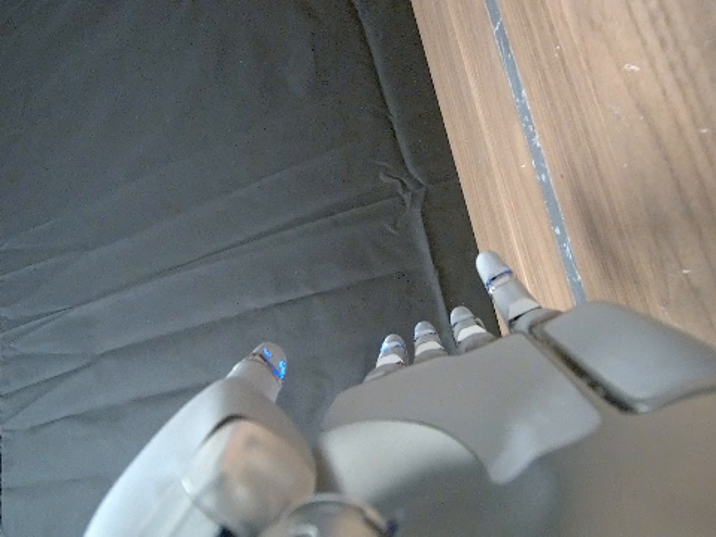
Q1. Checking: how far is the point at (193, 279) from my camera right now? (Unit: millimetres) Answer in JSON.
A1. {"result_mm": 531}

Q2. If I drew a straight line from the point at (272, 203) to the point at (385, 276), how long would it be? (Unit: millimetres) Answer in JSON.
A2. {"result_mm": 209}

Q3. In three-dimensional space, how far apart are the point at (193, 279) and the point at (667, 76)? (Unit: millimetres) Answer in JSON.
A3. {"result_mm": 560}

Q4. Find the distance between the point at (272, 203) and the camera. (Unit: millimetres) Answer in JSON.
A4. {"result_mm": 532}

